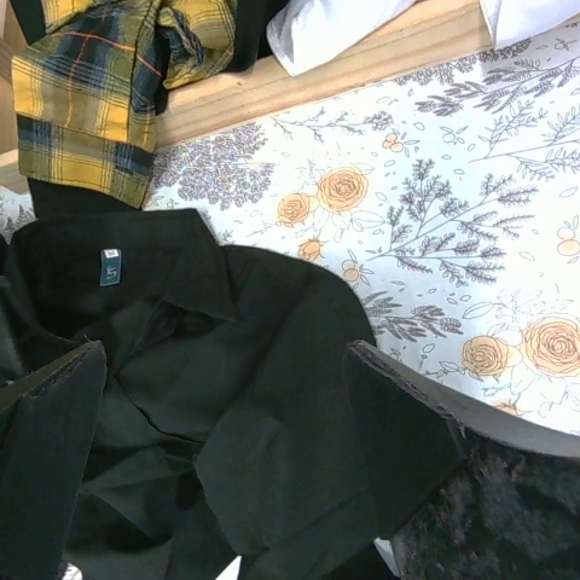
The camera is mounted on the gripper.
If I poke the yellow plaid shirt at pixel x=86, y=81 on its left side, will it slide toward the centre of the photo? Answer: yes
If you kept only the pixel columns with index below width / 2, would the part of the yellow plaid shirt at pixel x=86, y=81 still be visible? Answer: yes
